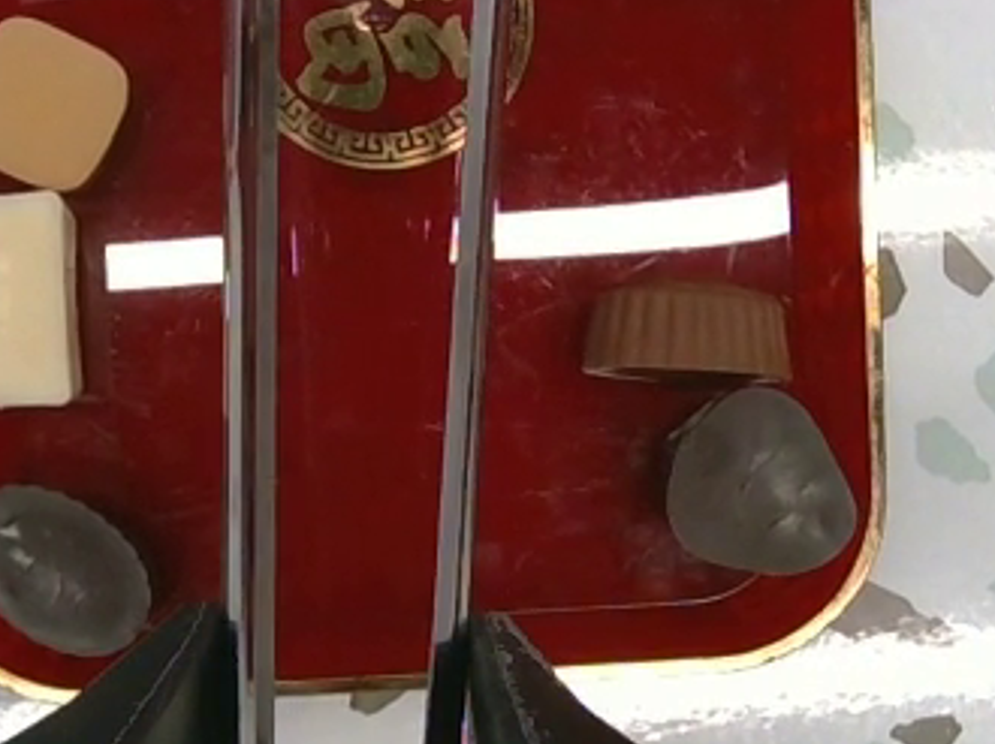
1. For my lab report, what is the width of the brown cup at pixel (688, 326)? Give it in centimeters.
1.6 centimeters
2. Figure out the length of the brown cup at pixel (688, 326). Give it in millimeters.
33 millimeters
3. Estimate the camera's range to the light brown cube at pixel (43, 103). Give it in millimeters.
202 millimeters
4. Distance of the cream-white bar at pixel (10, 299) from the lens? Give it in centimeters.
19.8 centimeters
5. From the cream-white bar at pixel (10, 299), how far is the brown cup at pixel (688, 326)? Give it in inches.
4.5 inches
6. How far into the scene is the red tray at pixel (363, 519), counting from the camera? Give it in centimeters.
21.8 centimeters
